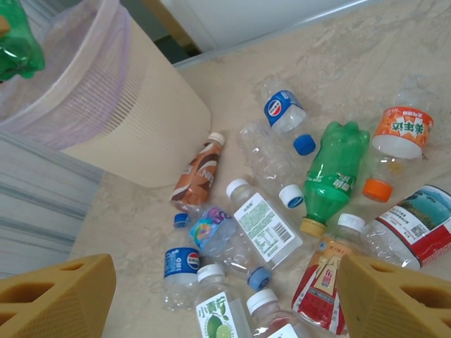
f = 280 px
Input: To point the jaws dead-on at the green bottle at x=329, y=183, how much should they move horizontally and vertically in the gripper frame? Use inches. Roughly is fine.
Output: You'd move 5 in right and 4 in down.
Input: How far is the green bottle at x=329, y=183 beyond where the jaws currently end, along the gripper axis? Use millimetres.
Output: Estimated 235 mm.
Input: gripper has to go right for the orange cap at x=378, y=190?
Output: yes
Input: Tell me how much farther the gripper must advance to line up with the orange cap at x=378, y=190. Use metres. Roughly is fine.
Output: Approx. 0.21 m.
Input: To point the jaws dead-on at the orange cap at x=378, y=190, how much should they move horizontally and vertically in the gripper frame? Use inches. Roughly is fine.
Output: Shift 7 in right and 4 in down.
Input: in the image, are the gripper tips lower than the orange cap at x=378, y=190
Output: Yes.
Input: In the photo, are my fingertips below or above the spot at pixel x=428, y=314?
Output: In the photo, the fingertips are above the spot at pixel x=428, y=314.
